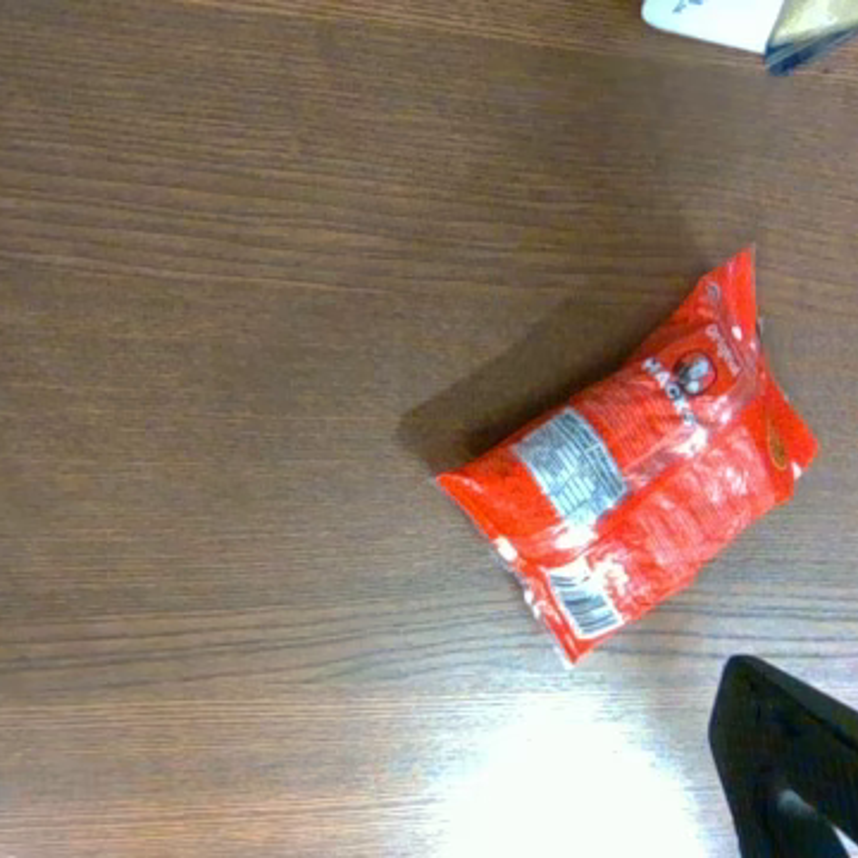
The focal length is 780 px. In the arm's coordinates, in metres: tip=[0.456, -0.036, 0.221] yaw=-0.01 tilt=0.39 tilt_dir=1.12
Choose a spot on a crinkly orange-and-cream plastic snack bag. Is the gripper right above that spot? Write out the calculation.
Crinkly orange-and-cream plastic snack bag: pixel (608, 499)
Spot straight below the gripper: (239, 456)
Error right in the picture: about 0.145 m
Error up in the picture: about -0.014 m
Picture right, in the arm's axes = (cos(yaw), sin(yaw)) = (cos(-0.01), sin(-0.01)) = (1.000, -0.010)
Picture up, in the arm's axes = (-sin(yaw), cos(yaw)) = (0.010, 1.000)
Move = error right * picture right + error up * picture up = 0.145 * (1.000, -0.010) + (-0.014) * (0.010, 1.000) = (0.145, -0.015) m
New position = tip + move = (0.456, -0.036) + (0.145, -0.015) = (0.601, -0.051) m
Length of the move = sqrt(0.145^2 + (-0.015)^2) = 0.146 m
Lined up (within 0.02 m)? 0.146 >= 0.02, so no
